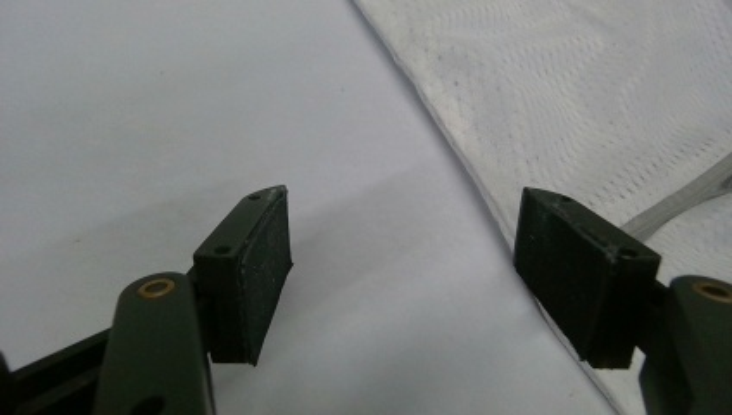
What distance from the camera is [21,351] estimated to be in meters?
0.10

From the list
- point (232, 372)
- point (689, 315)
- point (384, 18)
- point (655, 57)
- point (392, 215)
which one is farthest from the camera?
point (655, 57)

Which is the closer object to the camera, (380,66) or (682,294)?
(682,294)

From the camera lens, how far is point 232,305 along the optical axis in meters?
0.07

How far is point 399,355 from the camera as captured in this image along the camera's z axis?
132 mm

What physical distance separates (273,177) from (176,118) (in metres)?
0.04

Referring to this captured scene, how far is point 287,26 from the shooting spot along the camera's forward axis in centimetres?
17.3

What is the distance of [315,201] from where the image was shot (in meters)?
0.14

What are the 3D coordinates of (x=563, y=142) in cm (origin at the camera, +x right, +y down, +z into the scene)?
(10.0, -3.3, 18.9)

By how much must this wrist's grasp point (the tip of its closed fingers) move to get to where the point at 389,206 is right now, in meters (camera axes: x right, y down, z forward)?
(-0.001, -0.002, 0.037)

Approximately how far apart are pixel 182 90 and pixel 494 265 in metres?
0.14

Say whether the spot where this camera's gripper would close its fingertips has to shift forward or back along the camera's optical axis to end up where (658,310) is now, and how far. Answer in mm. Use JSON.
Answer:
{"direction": "back", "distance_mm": 44}

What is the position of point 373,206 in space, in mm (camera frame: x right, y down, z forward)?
(3, 0, 147)

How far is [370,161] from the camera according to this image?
0.15m

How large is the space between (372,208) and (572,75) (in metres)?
0.15

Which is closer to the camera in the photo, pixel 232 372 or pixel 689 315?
pixel 689 315

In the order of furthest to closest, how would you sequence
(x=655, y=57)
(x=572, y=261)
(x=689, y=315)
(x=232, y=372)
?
(x=655, y=57) → (x=232, y=372) → (x=572, y=261) → (x=689, y=315)

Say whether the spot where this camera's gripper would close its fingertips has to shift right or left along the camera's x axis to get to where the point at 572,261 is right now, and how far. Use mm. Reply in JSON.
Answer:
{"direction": "right", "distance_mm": 35}

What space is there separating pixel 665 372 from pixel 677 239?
15.9 cm

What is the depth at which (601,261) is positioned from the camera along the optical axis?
0.236 feet

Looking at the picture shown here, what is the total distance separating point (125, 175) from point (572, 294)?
0.463ft

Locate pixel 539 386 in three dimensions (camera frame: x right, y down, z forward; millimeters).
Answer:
(64, 66, 138)

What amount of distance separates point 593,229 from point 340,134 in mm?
103

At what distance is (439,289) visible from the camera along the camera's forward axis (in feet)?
0.47

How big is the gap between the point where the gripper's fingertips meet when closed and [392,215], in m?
0.04

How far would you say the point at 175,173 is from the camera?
0.439 feet

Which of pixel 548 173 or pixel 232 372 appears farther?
pixel 548 173
